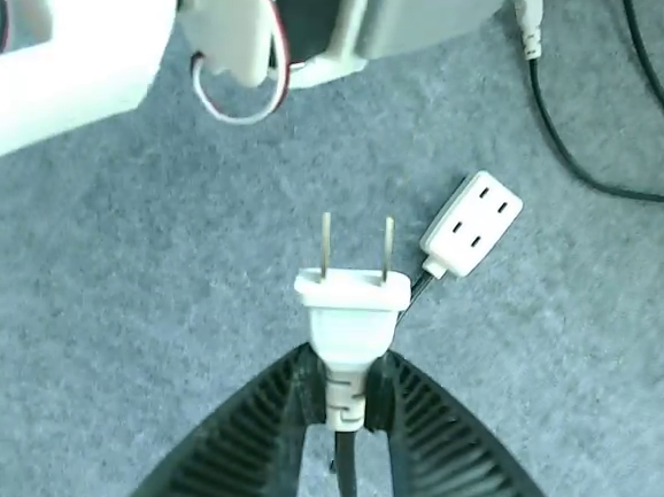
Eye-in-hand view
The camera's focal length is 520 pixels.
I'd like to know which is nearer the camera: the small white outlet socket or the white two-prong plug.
white two-prong plug
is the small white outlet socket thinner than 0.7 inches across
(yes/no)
No
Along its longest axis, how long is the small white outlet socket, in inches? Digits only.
2.2
